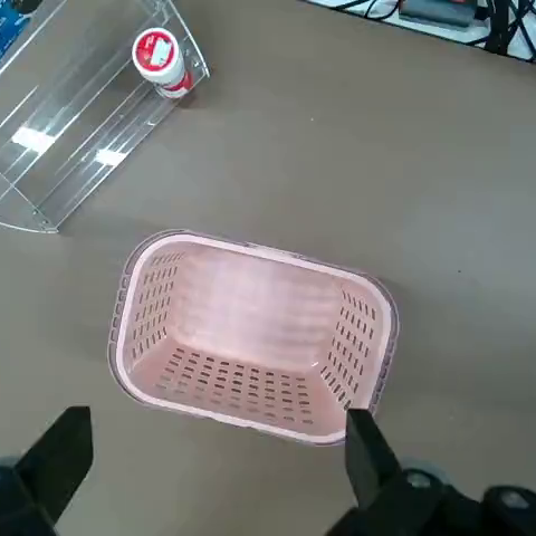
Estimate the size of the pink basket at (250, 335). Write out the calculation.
Physical size ≈ 29.9 cm
Edges: (116, 304), (387, 369)
Apparent size = √((387 − 116)² + (369 − 304)²) = 279 px
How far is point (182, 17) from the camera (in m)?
0.59
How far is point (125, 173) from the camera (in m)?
0.62
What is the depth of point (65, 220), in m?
0.63
